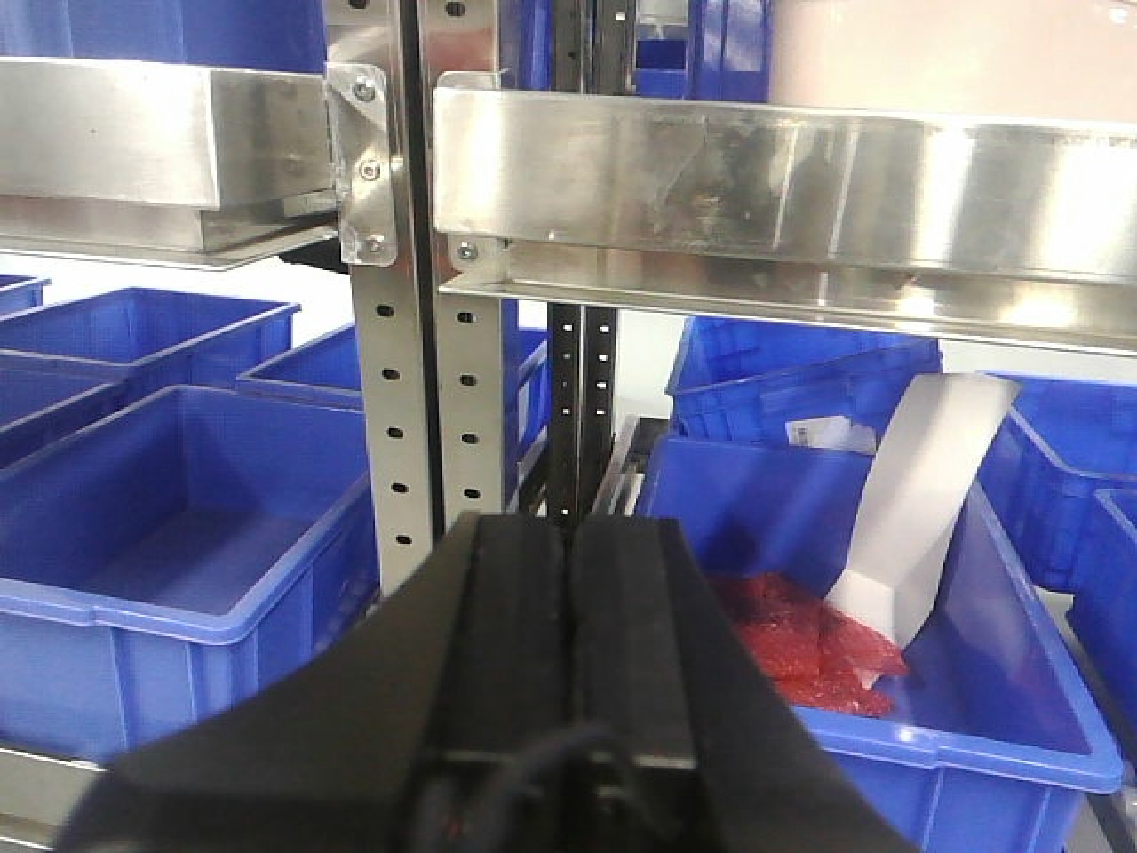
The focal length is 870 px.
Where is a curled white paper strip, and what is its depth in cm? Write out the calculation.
Pixel: (924, 482)
Endpoints: (867, 625), (965, 373)
Size in pixels = √((965 - 867)² + (625 - 373)²) = 270 px
Actual size ≈ 27.7 cm
Distance from the camera = focal length · actual size / size in pixels = 870 · 27.7 / 270 = 89.3 cm
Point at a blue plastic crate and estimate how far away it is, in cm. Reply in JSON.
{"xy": [960, 750], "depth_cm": 58.8}
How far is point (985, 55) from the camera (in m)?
0.388
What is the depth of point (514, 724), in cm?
8.0
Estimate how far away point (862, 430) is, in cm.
107.1
